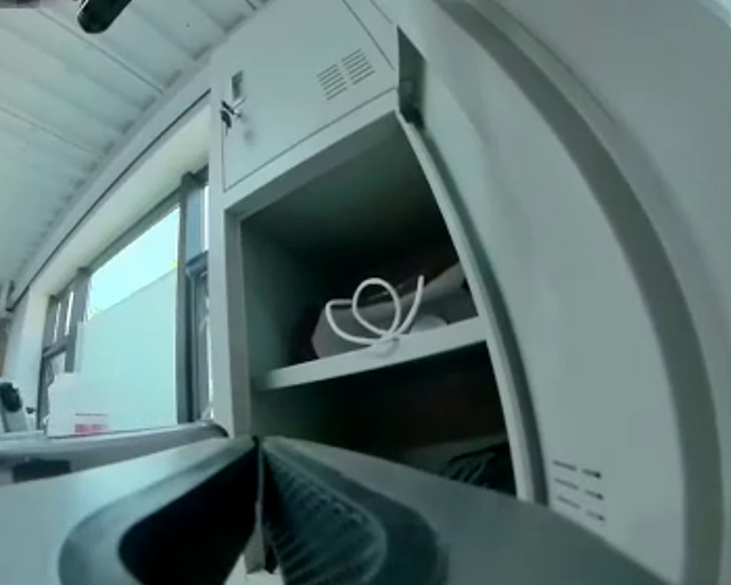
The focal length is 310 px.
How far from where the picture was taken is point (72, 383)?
34.72 inches

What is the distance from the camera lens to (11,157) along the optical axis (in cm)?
120.6

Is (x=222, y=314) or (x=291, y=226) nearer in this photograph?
(x=222, y=314)

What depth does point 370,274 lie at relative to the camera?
633 mm

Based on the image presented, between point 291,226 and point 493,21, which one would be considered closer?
point 493,21

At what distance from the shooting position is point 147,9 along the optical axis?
96.9 centimetres

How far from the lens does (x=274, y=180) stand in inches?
13.65

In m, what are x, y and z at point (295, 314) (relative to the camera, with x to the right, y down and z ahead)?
(-0.105, 0.034, 0.477)

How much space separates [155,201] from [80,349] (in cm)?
143.9

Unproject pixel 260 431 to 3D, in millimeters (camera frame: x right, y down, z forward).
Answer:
(-107, 154, 315)

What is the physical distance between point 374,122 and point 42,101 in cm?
224.0

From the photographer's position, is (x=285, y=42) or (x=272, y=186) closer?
(x=272, y=186)

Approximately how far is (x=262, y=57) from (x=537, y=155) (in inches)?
20.04

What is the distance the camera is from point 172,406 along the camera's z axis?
4.321 feet

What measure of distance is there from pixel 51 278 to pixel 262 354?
3.609 meters

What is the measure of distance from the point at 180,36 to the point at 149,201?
45.13 inches

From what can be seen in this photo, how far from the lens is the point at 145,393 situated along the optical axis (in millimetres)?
1426

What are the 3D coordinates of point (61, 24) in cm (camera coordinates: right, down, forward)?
(-138.9, -139.5, 77.6)

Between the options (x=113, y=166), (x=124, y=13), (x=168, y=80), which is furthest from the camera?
(x=113, y=166)

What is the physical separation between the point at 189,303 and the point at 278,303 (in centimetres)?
118.3

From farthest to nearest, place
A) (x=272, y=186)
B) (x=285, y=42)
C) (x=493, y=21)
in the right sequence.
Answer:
(x=285, y=42)
(x=272, y=186)
(x=493, y=21)

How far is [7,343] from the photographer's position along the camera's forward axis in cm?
227.4

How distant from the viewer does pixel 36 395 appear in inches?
82.14
